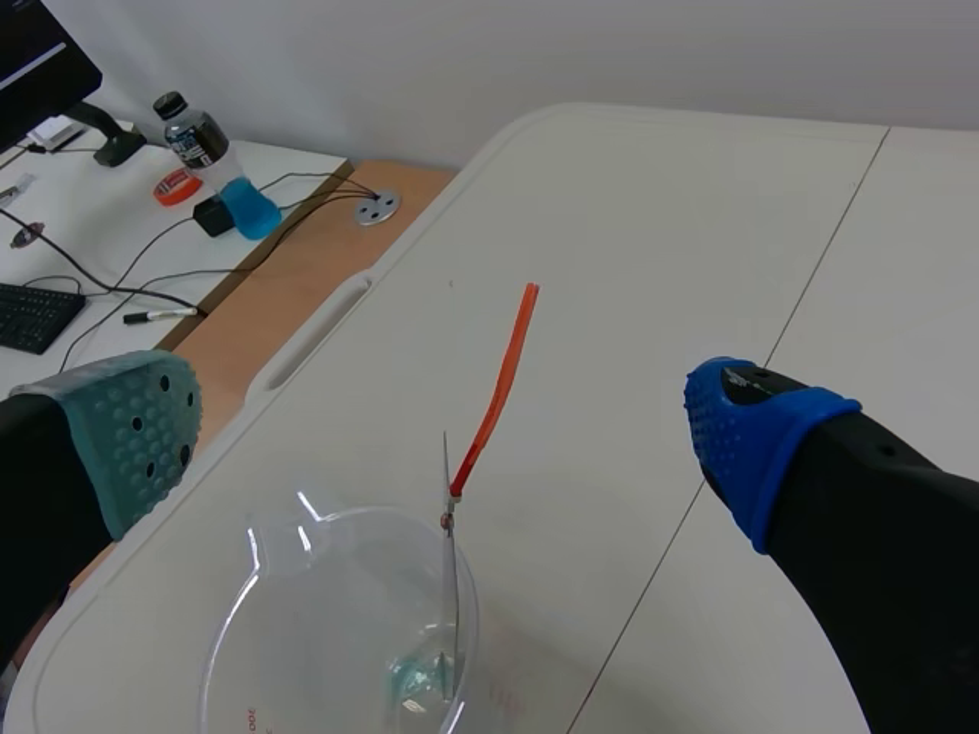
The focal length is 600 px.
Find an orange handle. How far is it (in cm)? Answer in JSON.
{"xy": [511, 358], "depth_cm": 34.3}
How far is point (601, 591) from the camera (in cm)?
25.7
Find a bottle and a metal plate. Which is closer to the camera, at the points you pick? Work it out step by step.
Bottle: pixel (191, 133), depth ≈ 78.1 cm
Metal plate: pixel (372, 213), depth ≈ 87.5 cm
Comparison: 78.1 < 87.5
Closer to the camera: bottle
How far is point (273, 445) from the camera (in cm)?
35.9
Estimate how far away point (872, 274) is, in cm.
30.7
